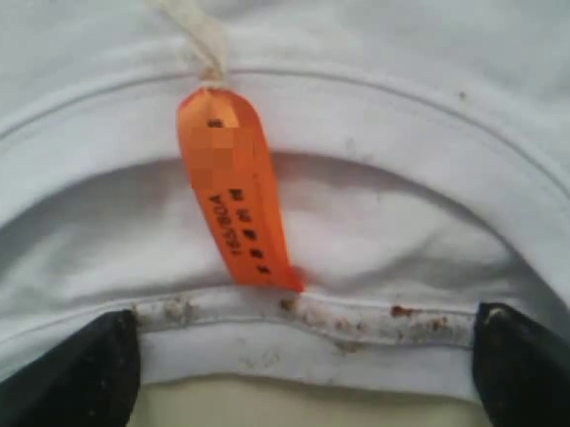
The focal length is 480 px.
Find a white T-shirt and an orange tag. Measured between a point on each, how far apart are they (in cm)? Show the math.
White T-shirt: pixel (439, 130), depth ≈ 10.9 cm
Orange tag: pixel (223, 144), depth ≈ 9.6 cm
Gap in the image plane ≈ 4.7 cm
Depth gap = 10.9 − 9.6 = 1.3 cm
Distance = √(gap in the image plane² + depth gap²) = √(4.7² + 1.3²) = 4.9 cm
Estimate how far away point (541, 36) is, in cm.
10.6
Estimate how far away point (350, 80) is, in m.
0.107
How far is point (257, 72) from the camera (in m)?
0.107
